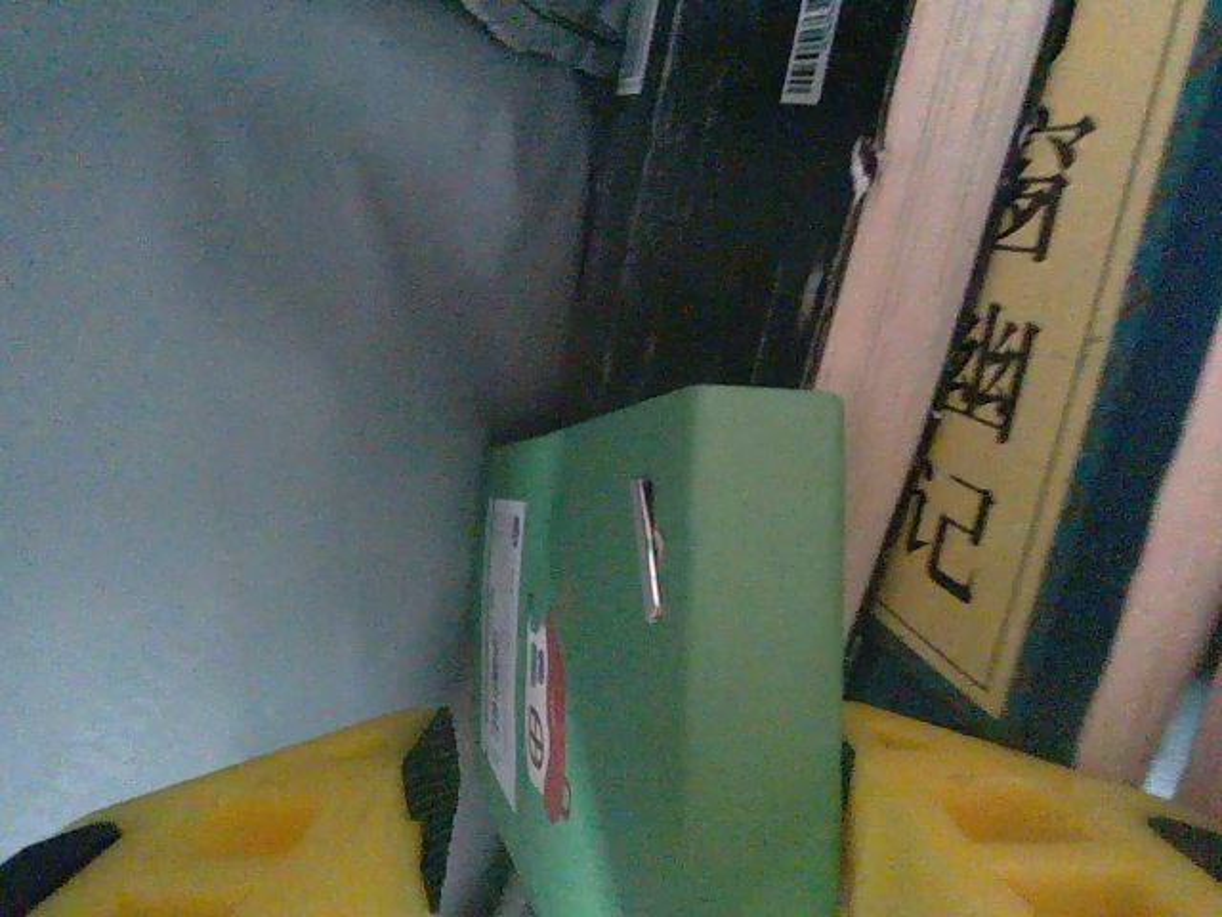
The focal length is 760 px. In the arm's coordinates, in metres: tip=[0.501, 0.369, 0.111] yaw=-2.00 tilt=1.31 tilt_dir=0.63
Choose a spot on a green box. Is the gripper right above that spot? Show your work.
Green box: pixel (688, 631)
Going straight down, the gripper lands at: (627, 745)
Error right in the picture ~ 0.023 m
Error up in the picture ~ 0.018 m
Picture right, in the arm's axes = (cos(yaw), sin(yaw)) = (cos(-2.00), sin(-2.00)) = (-0.416, -0.909)
Picture up, in the arm's axes = (-sin(yaw), cos(yaw)) = (0.909, -0.416)
Move = error right * picture right + error up * picture up = 0.023 * (-0.416, -0.909) + 0.018 * (0.909, -0.416) = (0.007, -0.028) m
New position = tip + move = (0.501, 0.369) + (0.007, -0.028) = (0.508, 0.341) m
Length of the move = sqrt(0.007**2 + (-0.028)**2) = 0.029 m
Lined up (within 0.02 m)? 0.029 >= 0.02, so no
